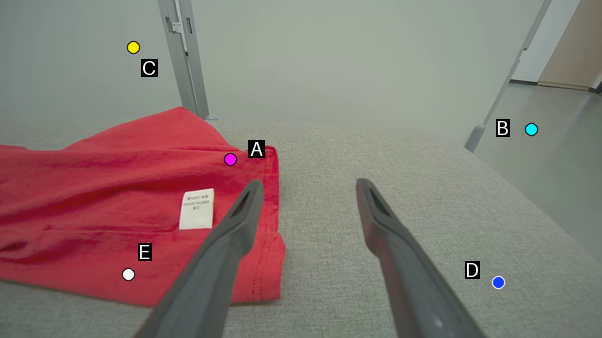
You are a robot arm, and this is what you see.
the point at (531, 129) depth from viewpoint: 1877 mm
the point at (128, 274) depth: 156 mm
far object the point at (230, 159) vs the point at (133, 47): The point at (133, 47)
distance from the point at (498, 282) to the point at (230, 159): 258 mm
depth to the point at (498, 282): 188 mm
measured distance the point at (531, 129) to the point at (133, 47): 2722 mm
